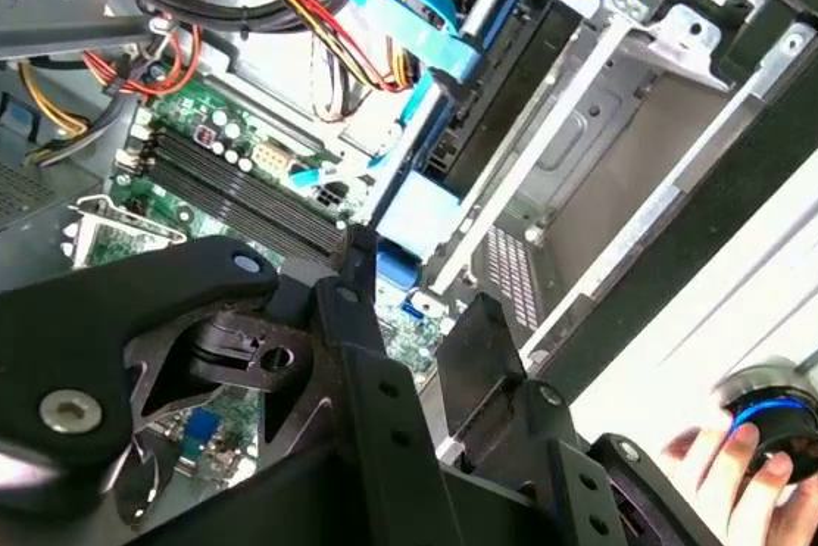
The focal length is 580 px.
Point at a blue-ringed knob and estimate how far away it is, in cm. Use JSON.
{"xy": [776, 415], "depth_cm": 37.0}
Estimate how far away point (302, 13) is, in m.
0.259
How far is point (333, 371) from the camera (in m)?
0.094
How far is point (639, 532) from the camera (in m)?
0.105
